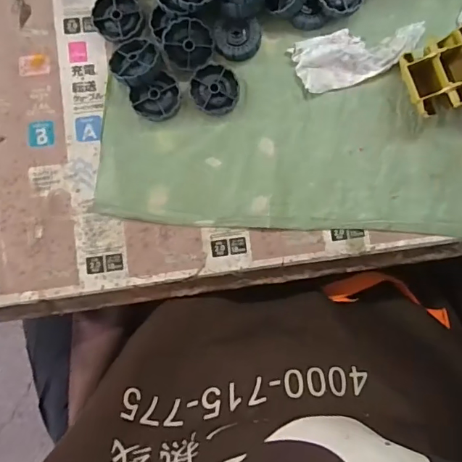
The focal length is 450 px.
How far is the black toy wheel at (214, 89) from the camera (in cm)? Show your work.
Opposite edges: (215, 64), (215, 116)
True size ≈ 4.1 cm
Size in the image = 116 - 64 = 52 px
Distance = focal length * true size / size in the image = 450 * 4.1 / 52 = 35.5 cm
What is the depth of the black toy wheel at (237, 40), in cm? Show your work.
Opposite edges: (212, 37), (262, 37)
True size ≈ 3.9 cm
Size in the image = 262 - 212 = 50 px
Distance = focal length * true size / size in the image = 450 * 3.9 / 50 = 35.1 cm
